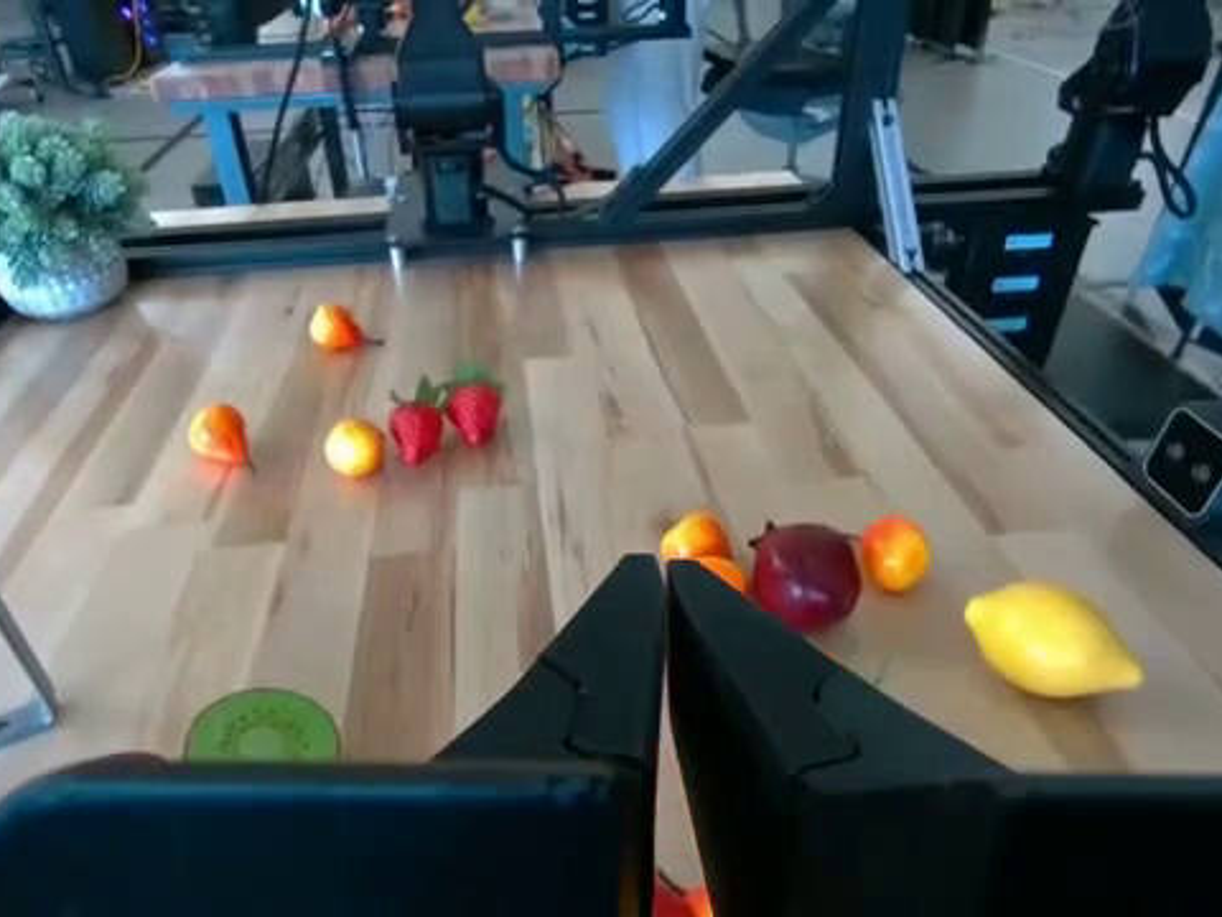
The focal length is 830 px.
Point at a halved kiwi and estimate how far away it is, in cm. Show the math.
Position in the image: (263, 724)
Endpoints: (192, 724), (334, 724)
Apparent size = 334 - 192 = 142 px
Physical size ~ 4.8 cm
Distance from the camera = focal length * physical size / apparent size = 830 * 4.8 / 142 = 28.1 cm
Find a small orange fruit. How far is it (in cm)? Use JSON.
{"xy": [355, 444], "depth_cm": 45.7}
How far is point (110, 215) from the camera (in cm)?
61.7
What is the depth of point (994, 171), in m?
0.80
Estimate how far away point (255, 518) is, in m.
0.44
